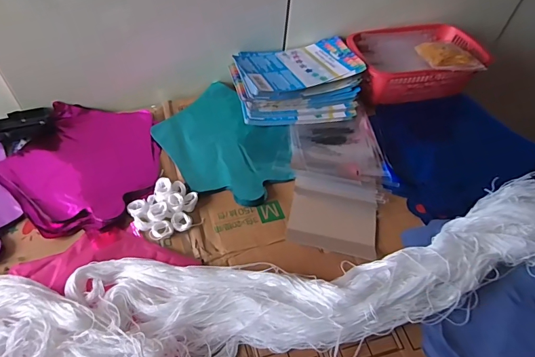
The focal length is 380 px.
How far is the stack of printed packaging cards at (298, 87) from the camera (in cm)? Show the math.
Endpoints: (235, 88), (366, 66)
Physical span ≈ 22.3 cm
Span in pixels = sqrt((366 - 235)^2 + (88 - 66)^2) = 133 px
Depth = focal length * physical span / span in pixels = 380 * 22.3 / 133 = 63.7 cm
